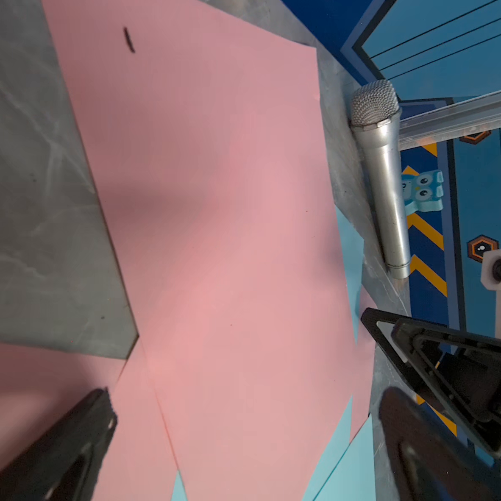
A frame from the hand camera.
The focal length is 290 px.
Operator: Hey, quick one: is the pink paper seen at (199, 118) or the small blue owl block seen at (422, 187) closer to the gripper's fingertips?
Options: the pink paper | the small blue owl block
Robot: the pink paper
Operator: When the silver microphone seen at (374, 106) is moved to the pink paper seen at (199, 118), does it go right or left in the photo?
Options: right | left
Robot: left
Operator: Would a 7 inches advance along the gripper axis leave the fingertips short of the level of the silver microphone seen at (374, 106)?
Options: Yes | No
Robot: Yes
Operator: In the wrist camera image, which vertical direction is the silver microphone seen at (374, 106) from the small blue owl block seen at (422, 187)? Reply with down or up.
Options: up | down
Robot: up
